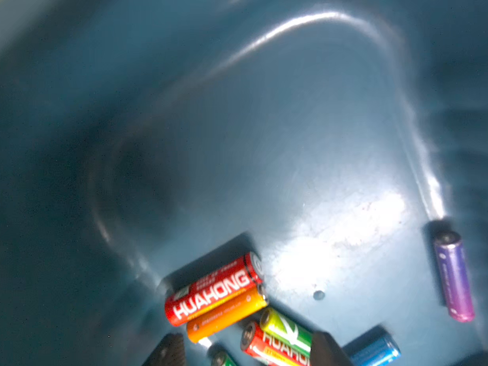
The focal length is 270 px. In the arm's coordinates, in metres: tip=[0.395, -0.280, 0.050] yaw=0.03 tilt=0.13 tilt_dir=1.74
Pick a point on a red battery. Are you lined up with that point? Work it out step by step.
Red battery: pixel (225, 283)
Where the gripper would land: (251, 297)
Error right in the picture ~ -0.012 m
Error up in the picture ~ 0.006 m
Picture right, in the arm's axes = (cos(yaw), sin(yaw)) = (cos(0.03), sin(0.03)) = (1.000, 0.030)
Picture up, in the arm's axes = (-sin(yaw), cos(yaw)) = (-0.030, 1.000)
Move = error right * picture right + error up * picture up = -0.012 * (1.000, 0.030) + 0.006 * (-0.030, 1.000) = (-0.012, 0.006) m
Goal = tip + move = (0.395, -0.280) + (-0.012, 0.006) = (0.383, -0.274) m
Distance to move = sqrt((-0.012)**2 + 0.006**2) = 0.013 m
Lined up (within 0.02 m)? 0.013 < 0.02, so yes
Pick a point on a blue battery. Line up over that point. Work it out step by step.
Blue battery: pixel (381, 352)
Where the gripper would land: (251, 297)
Error right in the picture ~ 0.066 m
Error up in the picture ~ -0.038 m
Picture right, in the arm's axes = (cos(yaw), sin(yaw)) = (cos(0.03), sin(0.03)) = (1.000, 0.030)
Picture up, in the arm's axes = (-sin(yaw), cos(yaw)) = (-0.030, 1.000)
Move = error right * picture right + error up * picture up = 0.066 * (1.000, 0.030) + (-0.038) * (-0.030, 1.000) = (0.067, -0.036) m
Goal = tip + move = (0.395, -0.280) + (0.067, -0.036) = (0.462, -0.316) m
Distance to move = sqrt(0.067**2 + (-0.036)**2) = 0.076 m
Already lined up (within 0.02 m)? 0.076 >= 0.02, so no
